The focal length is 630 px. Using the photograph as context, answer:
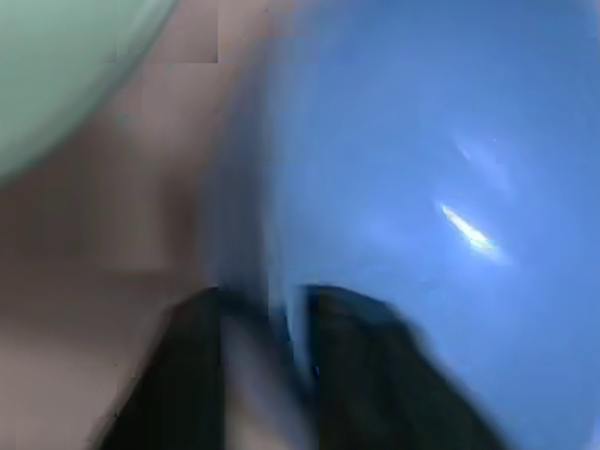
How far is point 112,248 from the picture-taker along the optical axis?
0.116 m

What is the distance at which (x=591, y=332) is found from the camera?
0.177 m

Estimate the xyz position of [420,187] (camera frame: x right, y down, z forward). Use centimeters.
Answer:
(3.1, -1.0, 16.9)

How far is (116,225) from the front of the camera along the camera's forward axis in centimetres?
11.7

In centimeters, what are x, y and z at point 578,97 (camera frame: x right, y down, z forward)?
(6.9, -3.2, 16.6)

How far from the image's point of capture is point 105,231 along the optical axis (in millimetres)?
114

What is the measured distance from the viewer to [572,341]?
178mm

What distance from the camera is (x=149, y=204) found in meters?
0.127

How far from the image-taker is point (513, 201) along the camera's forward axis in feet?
0.585

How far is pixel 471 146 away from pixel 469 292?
4.1cm

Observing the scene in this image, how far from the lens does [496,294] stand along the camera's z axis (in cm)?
18.2

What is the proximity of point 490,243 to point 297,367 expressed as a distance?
0.111m

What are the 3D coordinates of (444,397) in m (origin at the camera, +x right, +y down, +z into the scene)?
(0.016, 0.020, 0.074)

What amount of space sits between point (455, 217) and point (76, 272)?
10.7 cm

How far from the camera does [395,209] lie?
0.544 feet
